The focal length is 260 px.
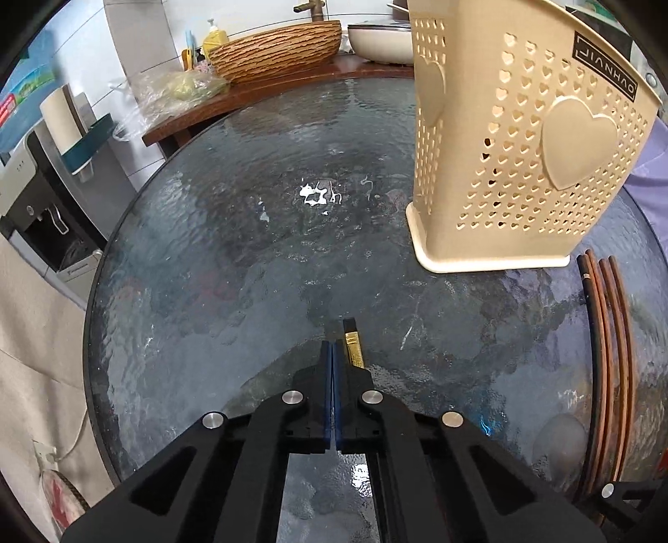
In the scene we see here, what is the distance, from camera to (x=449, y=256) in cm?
14.0

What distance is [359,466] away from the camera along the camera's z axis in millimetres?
99

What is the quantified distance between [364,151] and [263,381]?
0.22m

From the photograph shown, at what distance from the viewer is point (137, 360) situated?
13.9cm

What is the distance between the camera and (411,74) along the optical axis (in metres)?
0.46

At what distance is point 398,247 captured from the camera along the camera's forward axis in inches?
6.44

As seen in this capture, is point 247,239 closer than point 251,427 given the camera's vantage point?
No

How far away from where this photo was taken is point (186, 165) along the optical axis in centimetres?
28.0

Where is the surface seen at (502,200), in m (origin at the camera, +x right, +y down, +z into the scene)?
(0.080, -0.038, 0.098)

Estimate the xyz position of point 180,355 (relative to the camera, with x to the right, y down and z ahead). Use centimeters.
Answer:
(-9.9, 4.8, 14.0)

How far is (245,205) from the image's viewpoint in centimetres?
20.8

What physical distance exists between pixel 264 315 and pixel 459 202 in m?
0.12

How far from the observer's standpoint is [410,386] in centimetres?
11.7

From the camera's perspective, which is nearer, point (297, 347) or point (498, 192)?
point (498, 192)

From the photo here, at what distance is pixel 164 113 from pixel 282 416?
772 millimetres

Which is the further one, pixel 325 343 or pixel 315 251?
pixel 315 251

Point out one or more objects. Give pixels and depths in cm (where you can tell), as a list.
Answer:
- round glass table (209, 272)
- tall cream plastic basket (522, 146): 7.1 cm
- gold band (353, 343)

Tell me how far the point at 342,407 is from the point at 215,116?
0.70 metres
